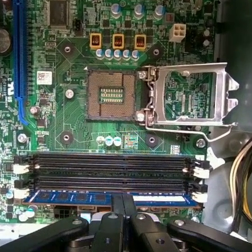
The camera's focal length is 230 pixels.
Prompt: Let's figure out how wide the empty processor socket seen at (111, 94) is. A rough figure will do.
Response: 4 centimeters

